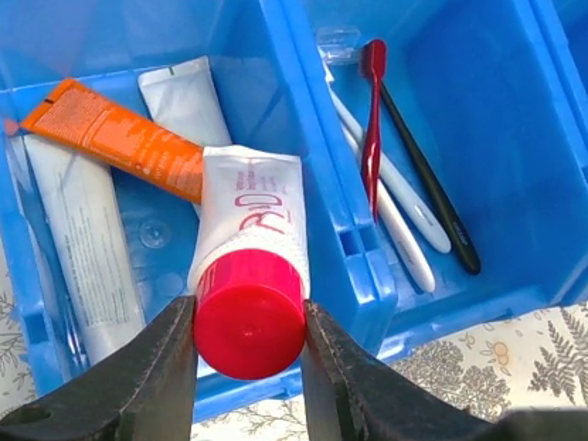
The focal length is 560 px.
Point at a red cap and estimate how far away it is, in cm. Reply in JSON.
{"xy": [248, 319], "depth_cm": 12.7}
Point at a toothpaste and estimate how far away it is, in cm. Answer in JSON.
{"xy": [248, 280], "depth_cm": 12.6}
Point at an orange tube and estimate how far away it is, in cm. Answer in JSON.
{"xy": [75, 116], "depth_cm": 32.6}
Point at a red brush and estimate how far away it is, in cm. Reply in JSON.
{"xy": [374, 53], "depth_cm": 37.4}
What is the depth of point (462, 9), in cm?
35.1
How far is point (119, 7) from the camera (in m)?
0.30
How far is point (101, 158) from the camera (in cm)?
32.0
